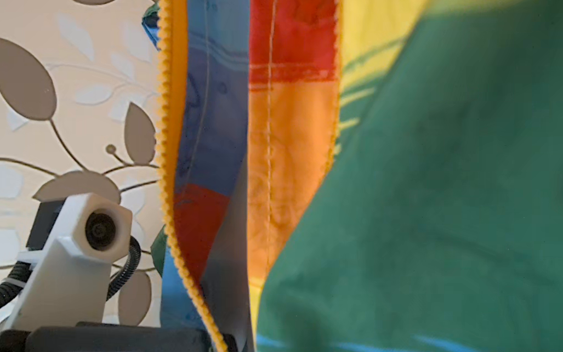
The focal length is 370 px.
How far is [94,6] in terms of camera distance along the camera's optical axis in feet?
2.334

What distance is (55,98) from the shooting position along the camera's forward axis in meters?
0.669

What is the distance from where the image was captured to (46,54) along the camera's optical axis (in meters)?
0.673

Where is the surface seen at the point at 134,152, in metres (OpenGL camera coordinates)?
(-0.277, 0.039, -0.703)

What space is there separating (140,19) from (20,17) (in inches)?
7.75

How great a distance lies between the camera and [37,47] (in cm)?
66.9

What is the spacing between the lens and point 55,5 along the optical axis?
689 millimetres

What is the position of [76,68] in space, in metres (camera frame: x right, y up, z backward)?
(-0.371, 0.179, -0.687)

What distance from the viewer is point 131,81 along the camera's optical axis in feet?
2.355

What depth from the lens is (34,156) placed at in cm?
64.6

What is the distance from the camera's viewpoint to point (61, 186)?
0.654m

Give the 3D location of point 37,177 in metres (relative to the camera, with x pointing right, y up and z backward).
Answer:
(-0.424, -0.006, -0.643)

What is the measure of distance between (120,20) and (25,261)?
633 mm

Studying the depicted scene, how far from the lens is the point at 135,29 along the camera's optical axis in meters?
0.732
